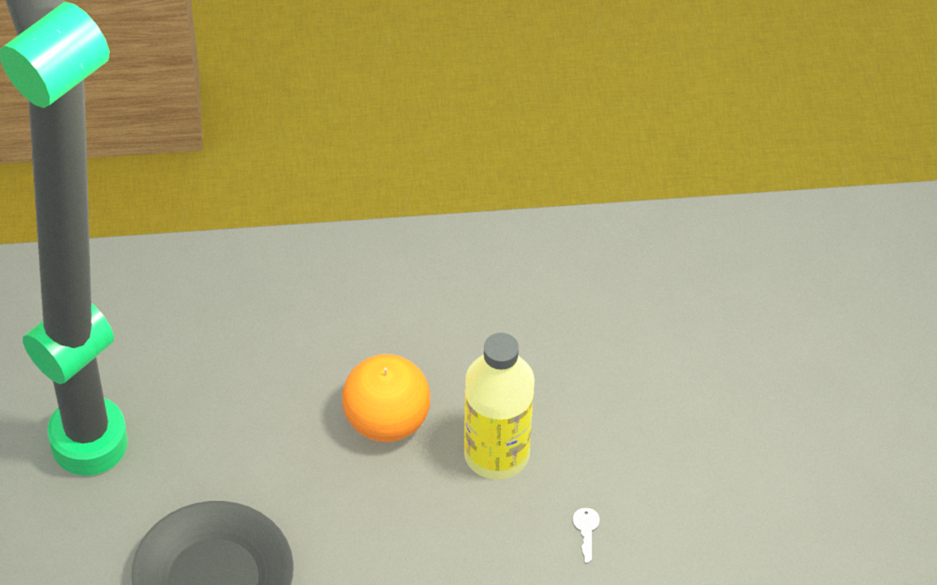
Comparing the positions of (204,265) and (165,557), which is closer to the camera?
(165,557)

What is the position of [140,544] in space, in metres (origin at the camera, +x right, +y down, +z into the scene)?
(-0.288, 0.221, 2.176)

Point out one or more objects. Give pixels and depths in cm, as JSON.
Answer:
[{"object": "bottle", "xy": [498, 409], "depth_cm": 214.9}]

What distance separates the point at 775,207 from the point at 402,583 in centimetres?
55.6

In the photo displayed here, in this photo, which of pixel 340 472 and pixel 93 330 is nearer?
pixel 93 330

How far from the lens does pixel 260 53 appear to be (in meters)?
3.729

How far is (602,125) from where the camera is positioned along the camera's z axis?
3655mm

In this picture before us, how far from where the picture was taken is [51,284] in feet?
6.589

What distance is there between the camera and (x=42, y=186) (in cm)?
189.0

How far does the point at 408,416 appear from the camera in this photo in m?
2.217

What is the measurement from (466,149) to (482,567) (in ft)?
4.943

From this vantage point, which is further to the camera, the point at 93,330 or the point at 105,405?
the point at 105,405

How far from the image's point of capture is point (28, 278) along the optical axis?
93.22 inches

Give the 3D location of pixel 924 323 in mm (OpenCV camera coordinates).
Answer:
(433, 30, 2350)

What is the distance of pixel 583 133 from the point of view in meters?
3.645

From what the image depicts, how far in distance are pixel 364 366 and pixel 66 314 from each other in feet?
1.000

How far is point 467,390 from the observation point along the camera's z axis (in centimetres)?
216.1

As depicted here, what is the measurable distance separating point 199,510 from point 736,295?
0.556m
